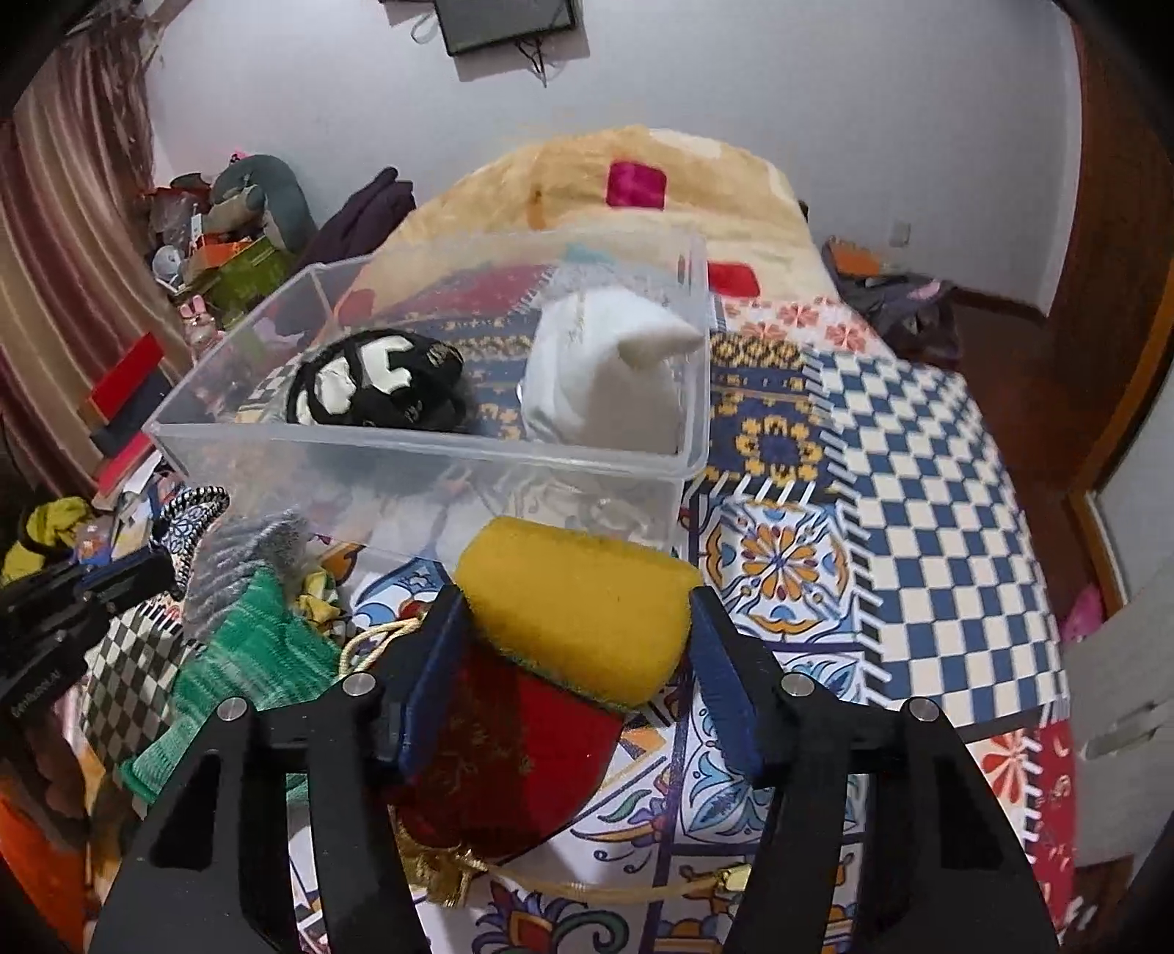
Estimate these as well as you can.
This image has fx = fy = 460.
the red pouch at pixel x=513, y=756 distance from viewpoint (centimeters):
10.6
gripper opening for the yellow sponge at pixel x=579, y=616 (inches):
1.6
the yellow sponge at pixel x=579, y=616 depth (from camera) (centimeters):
11.0
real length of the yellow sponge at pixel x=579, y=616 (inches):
2.5
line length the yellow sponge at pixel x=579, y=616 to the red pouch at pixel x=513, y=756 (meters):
0.044
